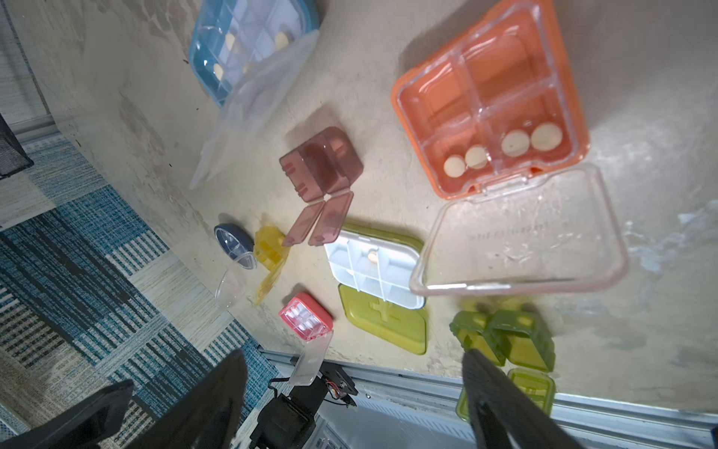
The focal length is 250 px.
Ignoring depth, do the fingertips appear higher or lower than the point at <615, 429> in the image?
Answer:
higher
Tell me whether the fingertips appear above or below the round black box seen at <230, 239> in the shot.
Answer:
below
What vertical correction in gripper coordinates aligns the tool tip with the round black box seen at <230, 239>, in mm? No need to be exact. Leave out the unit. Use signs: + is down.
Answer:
88
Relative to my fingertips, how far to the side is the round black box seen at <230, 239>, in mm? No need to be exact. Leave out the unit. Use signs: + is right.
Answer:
-174
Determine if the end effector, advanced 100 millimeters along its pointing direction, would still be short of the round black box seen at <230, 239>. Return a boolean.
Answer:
true
